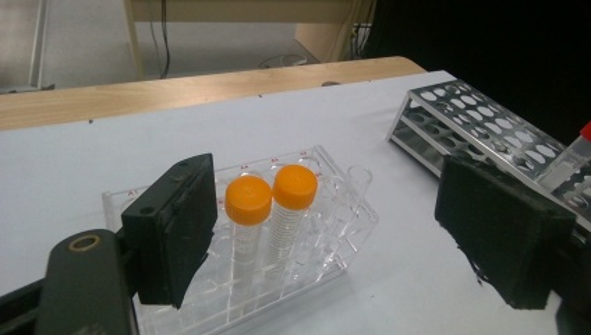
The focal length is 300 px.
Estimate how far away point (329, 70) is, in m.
0.55
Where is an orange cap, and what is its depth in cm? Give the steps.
Position in the image: (248, 190)
Opposite edges: (248, 176), (248, 225)
Size in the image = 225 - 176 = 49 px
True size ≈ 2.2 cm
Distance = focal length × true size / size in the image = 300 × 2.2 / 49 = 13.5 cm
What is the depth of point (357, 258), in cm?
26.1
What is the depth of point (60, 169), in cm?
27.1
